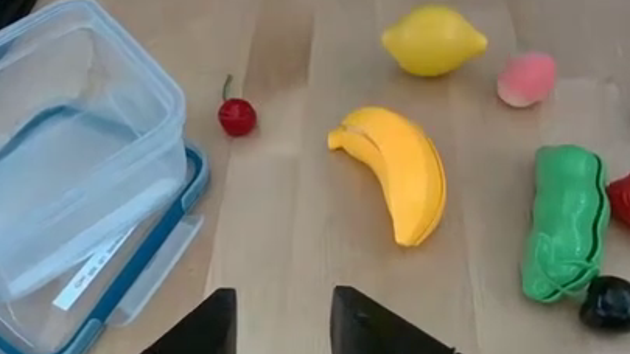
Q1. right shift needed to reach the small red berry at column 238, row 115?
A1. No

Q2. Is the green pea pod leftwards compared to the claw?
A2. No

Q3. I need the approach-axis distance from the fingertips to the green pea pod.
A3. 114 mm

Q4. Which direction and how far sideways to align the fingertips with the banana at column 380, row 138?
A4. Right: 67 mm

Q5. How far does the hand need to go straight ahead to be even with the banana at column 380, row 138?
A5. 184 mm

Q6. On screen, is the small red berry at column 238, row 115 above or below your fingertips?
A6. Above

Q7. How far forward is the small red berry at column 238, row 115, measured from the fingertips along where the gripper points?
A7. 242 mm

